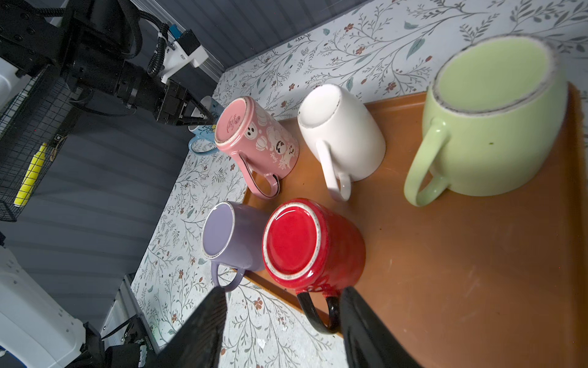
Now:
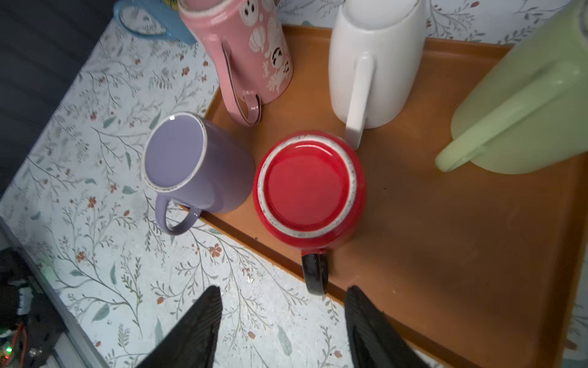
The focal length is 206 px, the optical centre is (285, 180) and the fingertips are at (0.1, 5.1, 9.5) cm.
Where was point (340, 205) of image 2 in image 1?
[312, 251]
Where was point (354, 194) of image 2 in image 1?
[320, 241]
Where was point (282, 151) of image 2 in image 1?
[276, 218]
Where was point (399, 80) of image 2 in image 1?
[355, 146]
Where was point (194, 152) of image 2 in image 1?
[227, 228]
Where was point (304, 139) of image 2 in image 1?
[288, 206]
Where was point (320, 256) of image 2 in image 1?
[330, 298]
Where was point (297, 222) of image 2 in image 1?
[287, 268]
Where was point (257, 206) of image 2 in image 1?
[264, 260]
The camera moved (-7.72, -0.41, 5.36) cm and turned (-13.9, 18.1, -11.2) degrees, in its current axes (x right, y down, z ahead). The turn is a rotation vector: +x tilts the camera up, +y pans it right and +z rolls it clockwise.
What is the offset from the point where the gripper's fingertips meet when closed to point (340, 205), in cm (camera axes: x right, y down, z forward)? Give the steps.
Same point in image 1: (312, 251)
Lens distortion: small
With the camera's turn undone = (312, 251) rotated by (13.9, -18.1, 11.2) degrees = (238, 197)
Shift in x = 238 − 340 = -102 px
Pixels from centre = 238 − 285 = -47 px
Depth = (focal length × move right − pixels from centre × move ahead) / shift = (206 × (-7.72) − (-47) × 5.36) / (-102) = (-1590.32 − (-251.92)) / (-102) = -1338.4 / (-102) = 13.1 cm
Right of the camera ≈ 3.5 cm
Down from the camera ≈ 1.4 cm
From the fingertips = (right, down, depth) − fingertips = (3.5, 1.4, 13.1) − (0.1, 5.1, 9.5) = (3.4, -3.7, 3.6) cm
Between the fingers? no
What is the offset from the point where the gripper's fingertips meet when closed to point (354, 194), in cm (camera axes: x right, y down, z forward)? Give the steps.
Same point in image 1: (320, 241)
Lens distortion: small
With the camera's turn undone = (320, 241) rotated by (13.9, -18.1, 11.2) degrees = (247, 188)
Shift in x = 247 − 354 = -107 px
Pixels from centre = 247 − 285 = -38 px
Depth = (focal length × move right − pixels from centre × move ahead) / shift = (206 × (-7.72) − (-38) × 5.36) / (-107) = (-1590.32 − (-203.68)) / (-107) = -1386.64 / (-107) = 13.0 cm
Right of the camera = (x − centre x) × depth / focal length = (354 − 285) × 13.0 / 206 = 4.4 cm
Down from the camera = (y − centre y) × depth / focal length = (194 − 180) × 13.0 / 206 = 0.9 cm
From the fingertips = (right, down, depth) − fingertips = (4.4, 0.9, 13.0) − (0.1, 5.1, 9.5) = (4.3, -4.2, 3.5) cm
Between the fingers? no
